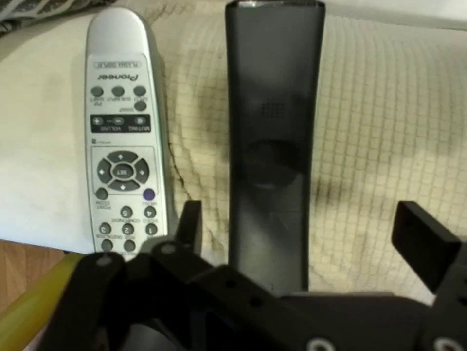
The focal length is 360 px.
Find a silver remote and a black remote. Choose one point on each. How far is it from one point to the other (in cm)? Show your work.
Silver remote: pixel (124, 142), depth ≈ 20.5 cm
Black remote: pixel (273, 122), depth ≈ 19.3 cm
Offset across the image ≈ 8.5 cm
Depth offset = 20.5 - 19.3 = 1.2 cm
Straight-line distance = sqrt(offset across the image^2 + depth offset^2) = sqrt(8.5^2 + 1.2^2) = 8.6 cm
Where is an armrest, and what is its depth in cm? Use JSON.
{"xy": [17, 181], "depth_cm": 24.0}
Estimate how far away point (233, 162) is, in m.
0.203
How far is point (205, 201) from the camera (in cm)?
22.5
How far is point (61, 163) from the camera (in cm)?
23.2
